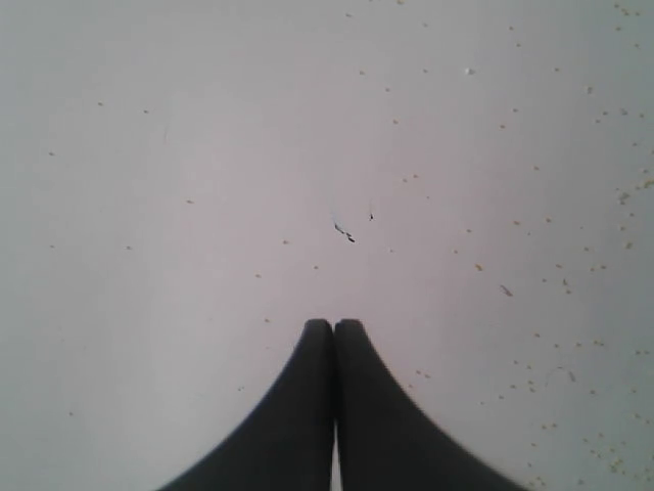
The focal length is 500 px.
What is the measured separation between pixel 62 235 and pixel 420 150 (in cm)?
19.9

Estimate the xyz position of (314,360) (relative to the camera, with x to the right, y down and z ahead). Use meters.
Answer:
(-0.002, 0.026, 0.094)

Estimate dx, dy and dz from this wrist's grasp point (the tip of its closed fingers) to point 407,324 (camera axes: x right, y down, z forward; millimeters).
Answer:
(42, 22, 147)

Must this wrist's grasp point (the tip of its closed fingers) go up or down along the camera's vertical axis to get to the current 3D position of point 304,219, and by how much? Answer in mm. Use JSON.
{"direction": "up", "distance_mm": 34}

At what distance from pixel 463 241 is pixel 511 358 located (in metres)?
0.07

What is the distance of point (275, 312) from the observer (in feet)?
0.89

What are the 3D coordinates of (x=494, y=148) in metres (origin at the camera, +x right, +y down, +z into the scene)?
(0.087, -0.038, 0.261)

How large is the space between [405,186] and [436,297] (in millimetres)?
60

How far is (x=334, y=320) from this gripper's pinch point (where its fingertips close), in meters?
0.15

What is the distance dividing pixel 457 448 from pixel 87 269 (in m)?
0.26

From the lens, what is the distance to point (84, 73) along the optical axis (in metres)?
0.28

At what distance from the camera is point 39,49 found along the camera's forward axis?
27.6cm

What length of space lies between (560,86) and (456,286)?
115mm

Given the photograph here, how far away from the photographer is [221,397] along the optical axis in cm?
27.4

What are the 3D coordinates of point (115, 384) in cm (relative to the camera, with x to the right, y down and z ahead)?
(-11.5, 8.8, 27.8)

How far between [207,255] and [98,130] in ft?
0.29

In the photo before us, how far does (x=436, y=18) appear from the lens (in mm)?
262

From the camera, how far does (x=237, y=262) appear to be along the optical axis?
10.69 inches

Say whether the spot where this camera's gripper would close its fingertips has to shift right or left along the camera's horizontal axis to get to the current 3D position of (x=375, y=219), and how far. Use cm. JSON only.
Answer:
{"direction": "right", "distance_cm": 2.5}

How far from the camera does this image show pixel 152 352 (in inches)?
10.87

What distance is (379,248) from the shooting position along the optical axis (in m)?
0.27

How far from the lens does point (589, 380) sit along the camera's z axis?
260mm
